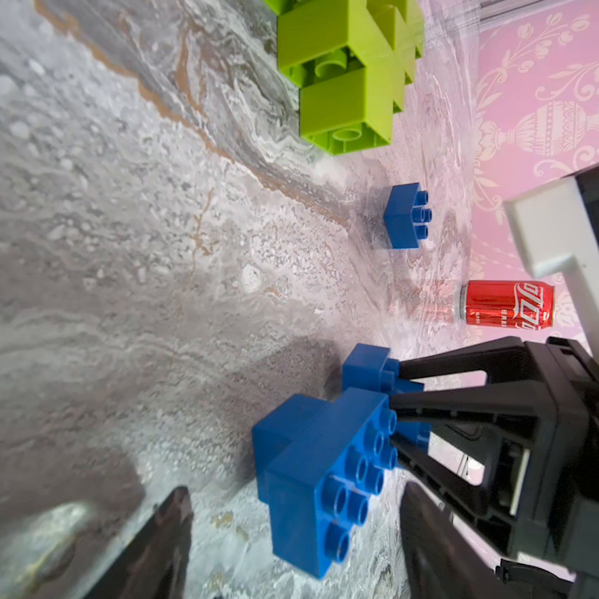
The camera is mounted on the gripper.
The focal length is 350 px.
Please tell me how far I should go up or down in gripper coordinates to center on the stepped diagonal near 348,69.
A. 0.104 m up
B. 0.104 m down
A
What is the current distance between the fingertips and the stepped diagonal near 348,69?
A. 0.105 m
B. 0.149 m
B
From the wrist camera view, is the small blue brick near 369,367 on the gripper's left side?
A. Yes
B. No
B
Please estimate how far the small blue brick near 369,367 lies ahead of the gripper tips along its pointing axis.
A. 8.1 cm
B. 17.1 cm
A
